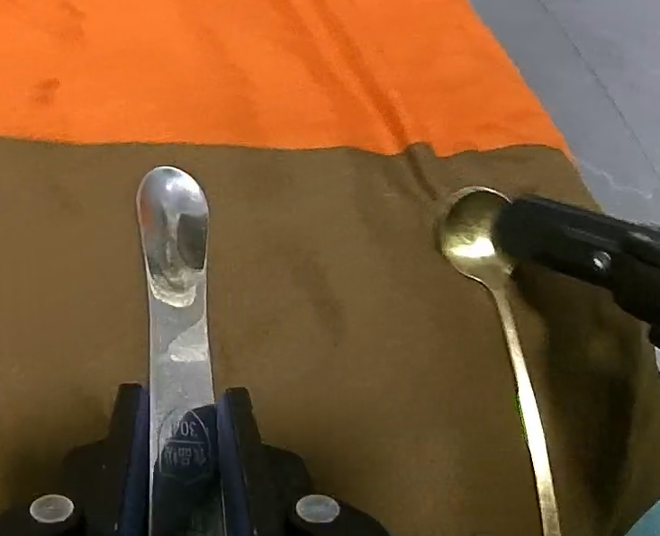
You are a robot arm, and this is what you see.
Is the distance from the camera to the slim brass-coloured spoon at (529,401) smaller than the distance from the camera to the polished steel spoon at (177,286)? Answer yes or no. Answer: no
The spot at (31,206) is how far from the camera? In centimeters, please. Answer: 13.7 cm
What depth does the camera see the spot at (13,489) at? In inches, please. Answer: 4.0 in
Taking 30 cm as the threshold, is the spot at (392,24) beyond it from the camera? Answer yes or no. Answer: no
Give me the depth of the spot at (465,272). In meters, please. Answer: 0.180 m
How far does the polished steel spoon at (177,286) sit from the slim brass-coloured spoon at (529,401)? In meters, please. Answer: 0.113 m
